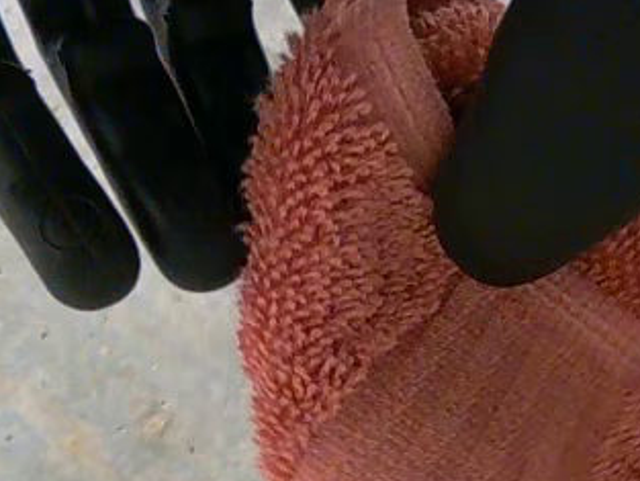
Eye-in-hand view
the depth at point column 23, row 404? 60.7 cm
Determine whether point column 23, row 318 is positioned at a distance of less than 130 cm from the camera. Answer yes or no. yes
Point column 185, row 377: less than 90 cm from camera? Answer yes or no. yes
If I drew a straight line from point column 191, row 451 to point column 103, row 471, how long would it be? 7.0 cm
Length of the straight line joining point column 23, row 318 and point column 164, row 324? 11.0 cm
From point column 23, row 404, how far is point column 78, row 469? 6.6 cm
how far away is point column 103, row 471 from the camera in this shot 61.0 cm
